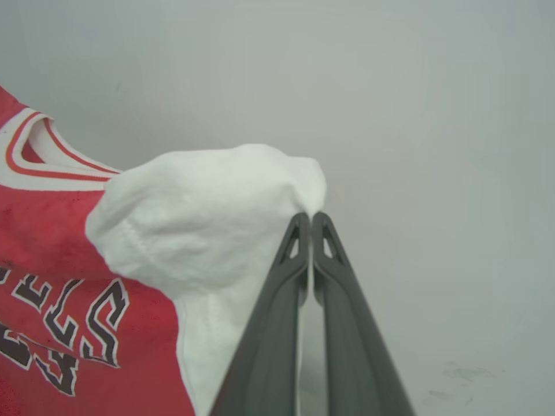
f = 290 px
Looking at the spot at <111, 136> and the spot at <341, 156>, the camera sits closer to the spot at <341, 156>.
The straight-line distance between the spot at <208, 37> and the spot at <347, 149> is 22.8 cm.
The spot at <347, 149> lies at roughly 36.9 cm from the camera.
